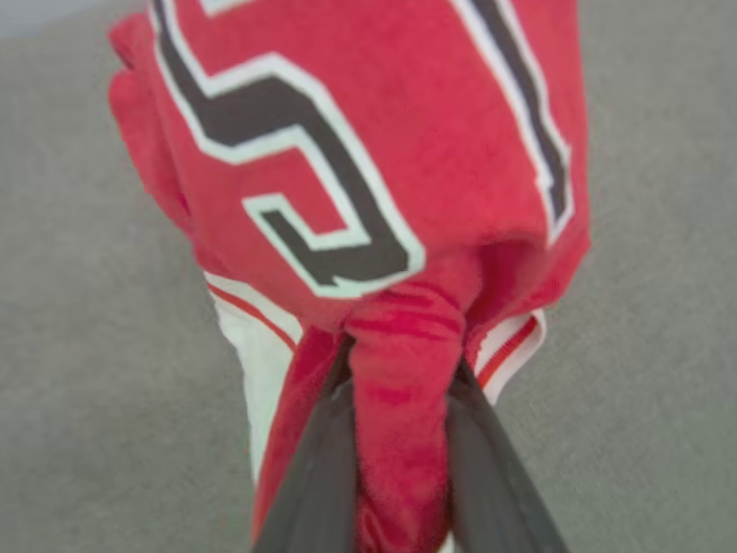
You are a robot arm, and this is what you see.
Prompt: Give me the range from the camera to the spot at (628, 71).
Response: 24.0 cm

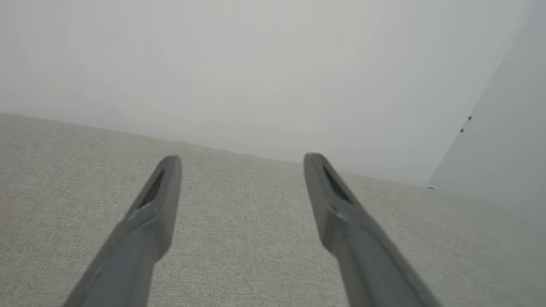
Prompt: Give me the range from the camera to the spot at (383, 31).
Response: 62.7 cm

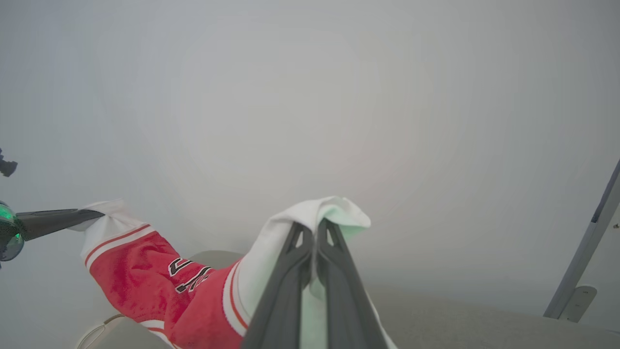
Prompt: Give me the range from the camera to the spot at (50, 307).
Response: 75.5 cm

